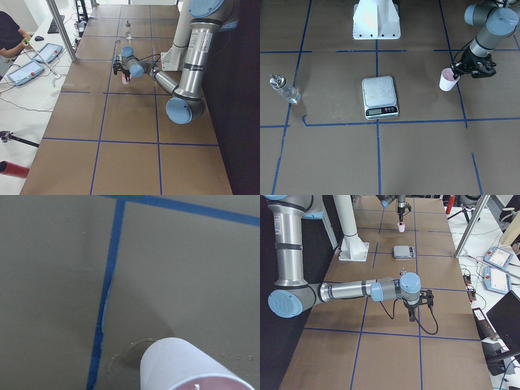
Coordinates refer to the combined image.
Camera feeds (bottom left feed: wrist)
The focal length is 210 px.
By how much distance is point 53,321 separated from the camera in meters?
0.217

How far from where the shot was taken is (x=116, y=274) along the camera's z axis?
22.2 cm

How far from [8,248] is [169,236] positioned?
0.164 meters

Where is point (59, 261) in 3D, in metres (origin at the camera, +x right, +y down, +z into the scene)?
(-0.072, -0.032, 0.216)

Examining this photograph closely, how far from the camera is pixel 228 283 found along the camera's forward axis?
0.234 metres

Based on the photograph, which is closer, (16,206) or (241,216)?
(16,206)

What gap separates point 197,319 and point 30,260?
7.31 inches

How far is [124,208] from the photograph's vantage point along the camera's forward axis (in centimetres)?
22.0

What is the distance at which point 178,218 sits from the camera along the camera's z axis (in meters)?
0.226

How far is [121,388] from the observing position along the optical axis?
0.742 ft

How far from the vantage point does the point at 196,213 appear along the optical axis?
0.228 metres

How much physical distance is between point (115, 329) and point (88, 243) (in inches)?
3.68

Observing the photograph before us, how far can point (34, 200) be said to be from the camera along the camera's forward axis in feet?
0.692

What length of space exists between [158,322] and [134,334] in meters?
0.029

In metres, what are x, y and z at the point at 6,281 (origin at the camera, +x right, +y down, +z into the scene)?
(-0.123, -0.011, 0.211)

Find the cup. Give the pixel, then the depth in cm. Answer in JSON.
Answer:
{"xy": [188, 370], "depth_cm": 14.0}

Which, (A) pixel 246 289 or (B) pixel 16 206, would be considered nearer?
(B) pixel 16 206
